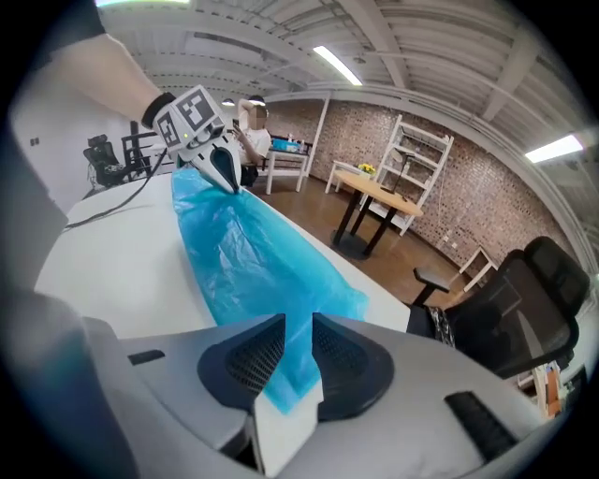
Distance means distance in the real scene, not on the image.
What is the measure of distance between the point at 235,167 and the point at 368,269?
155.2 centimetres

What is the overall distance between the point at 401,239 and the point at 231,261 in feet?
9.507

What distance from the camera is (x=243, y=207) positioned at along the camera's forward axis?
25.6cm

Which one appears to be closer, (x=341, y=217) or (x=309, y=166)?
(x=341, y=217)

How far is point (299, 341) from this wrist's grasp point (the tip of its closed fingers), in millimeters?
56

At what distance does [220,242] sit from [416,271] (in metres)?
0.712

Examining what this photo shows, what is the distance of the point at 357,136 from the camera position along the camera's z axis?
2835 mm

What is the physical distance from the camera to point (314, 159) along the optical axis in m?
3.890

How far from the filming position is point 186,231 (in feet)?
0.653

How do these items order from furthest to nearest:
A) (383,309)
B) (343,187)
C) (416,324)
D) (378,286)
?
1. (343,187)
2. (416,324)
3. (378,286)
4. (383,309)

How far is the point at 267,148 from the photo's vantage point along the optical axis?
1.341 meters

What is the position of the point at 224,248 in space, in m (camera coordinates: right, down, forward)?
(-0.118, 0.009, 0.204)

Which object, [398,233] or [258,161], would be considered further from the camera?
[398,233]

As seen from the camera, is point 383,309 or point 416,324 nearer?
point 383,309

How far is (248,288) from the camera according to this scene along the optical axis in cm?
16.5

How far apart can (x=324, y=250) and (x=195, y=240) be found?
221mm

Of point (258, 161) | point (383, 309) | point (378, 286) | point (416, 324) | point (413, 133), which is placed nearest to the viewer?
point (383, 309)

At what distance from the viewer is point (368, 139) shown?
8.883 feet

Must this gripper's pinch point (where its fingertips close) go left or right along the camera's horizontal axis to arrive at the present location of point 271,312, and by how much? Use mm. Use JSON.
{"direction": "left", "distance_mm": 25}

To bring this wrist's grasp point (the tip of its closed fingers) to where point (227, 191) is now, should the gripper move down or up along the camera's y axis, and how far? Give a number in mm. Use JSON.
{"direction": "up", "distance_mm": 153}

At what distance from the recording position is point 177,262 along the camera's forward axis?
16.2 centimetres

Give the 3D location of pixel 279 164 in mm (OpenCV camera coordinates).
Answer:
(-573, -2123, 3525)

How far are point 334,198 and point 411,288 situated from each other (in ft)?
7.490

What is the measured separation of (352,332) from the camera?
0.066 metres

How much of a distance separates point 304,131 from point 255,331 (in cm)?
502.3

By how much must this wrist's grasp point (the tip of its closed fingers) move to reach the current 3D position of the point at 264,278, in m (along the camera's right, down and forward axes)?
(-0.041, -0.005, 0.075)

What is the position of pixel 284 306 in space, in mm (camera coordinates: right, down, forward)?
(-18, 75, 158)
